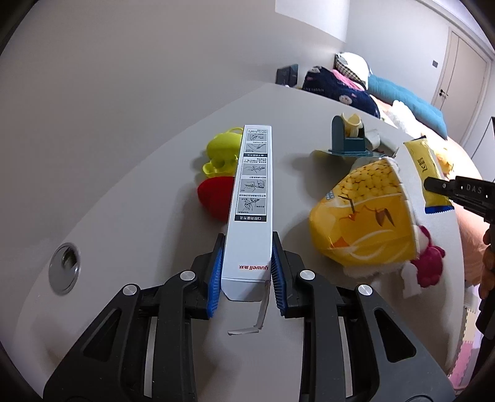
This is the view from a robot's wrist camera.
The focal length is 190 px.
The real width of the long white carton is roughly 2.6 cm.
Of the pair the bench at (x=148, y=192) and the long white carton, the one farther out is the bench.
The real-world distance between the bench and the long white carton at (x=252, y=198) is approximately 14.2 cm.
